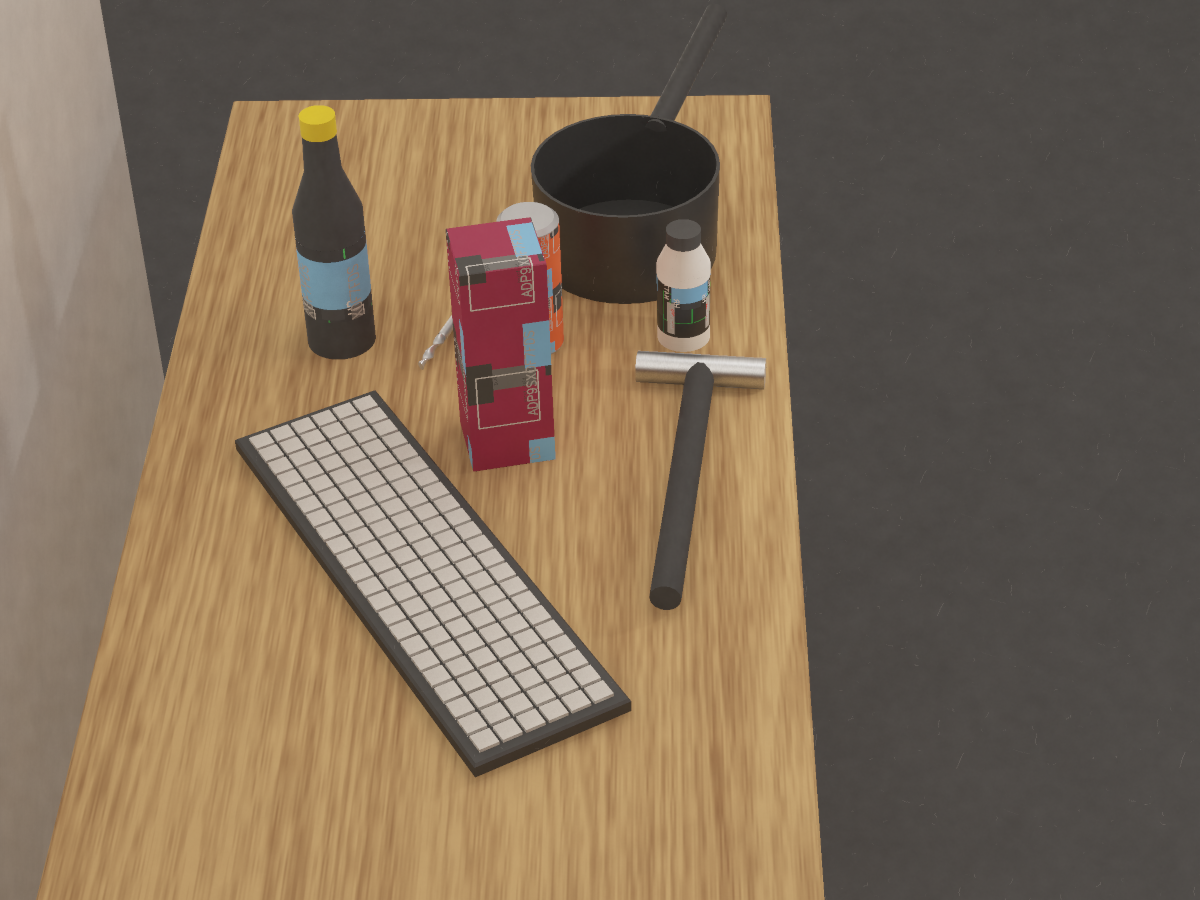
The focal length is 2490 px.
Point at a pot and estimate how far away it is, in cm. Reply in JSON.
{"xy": [631, 183], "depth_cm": 234.3}
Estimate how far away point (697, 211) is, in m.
2.200
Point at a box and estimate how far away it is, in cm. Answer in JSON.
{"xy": [502, 343], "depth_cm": 197.8}
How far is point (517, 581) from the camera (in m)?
1.925
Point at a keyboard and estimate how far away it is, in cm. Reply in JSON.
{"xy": [432, 583], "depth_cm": 192.6}
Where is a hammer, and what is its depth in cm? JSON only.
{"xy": [688, 450], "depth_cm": 203.0}
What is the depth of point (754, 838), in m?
1.739
